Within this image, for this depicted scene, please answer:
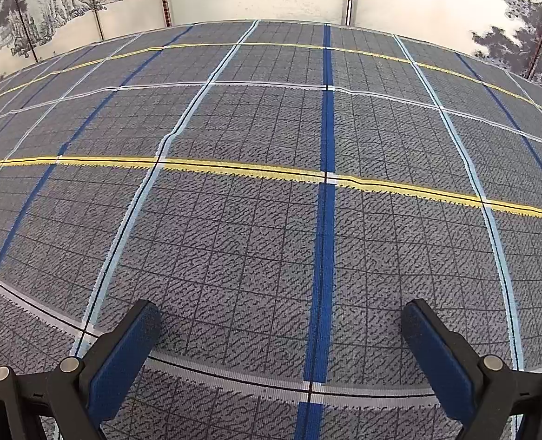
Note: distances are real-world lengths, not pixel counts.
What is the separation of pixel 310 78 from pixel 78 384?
26.0cm

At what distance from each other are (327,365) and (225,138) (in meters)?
0.146

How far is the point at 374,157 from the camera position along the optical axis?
168 mm

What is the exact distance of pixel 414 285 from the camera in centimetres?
11.7

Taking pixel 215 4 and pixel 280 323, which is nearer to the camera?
pixel 280 323

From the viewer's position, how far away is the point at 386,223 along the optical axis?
0.454 feet

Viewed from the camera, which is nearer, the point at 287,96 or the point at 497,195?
the point at 497,195

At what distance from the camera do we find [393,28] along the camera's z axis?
21.33 inches

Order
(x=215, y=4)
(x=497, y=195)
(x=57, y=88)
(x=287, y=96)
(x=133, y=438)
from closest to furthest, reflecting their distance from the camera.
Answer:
(x=133, y=438) < (x=497, y=195) < (x=287, y=96) < (x=57, y=88) < (x=215, y=4)

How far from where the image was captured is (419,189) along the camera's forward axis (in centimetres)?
15.2

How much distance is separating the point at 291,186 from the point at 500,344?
0.457ft

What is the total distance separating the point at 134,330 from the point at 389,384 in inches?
3.88

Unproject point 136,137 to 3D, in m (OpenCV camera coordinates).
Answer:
(-0.099, -0.060, 0.189)

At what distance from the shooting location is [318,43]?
29.2cm

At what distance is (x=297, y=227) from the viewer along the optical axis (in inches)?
5.46

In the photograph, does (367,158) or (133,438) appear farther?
(367,158)

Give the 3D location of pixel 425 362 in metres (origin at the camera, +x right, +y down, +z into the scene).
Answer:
(0.054, 0.050, 0.081)

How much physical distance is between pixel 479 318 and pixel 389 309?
4.9cm

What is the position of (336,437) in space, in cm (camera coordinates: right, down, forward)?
(2.3, 8.1, 8.2)

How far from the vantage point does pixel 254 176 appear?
0.160 meters

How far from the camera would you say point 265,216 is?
5.64 inches

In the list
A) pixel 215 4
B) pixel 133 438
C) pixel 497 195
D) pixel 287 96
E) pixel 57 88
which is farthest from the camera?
pixel 215 4

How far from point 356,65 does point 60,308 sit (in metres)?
0.315
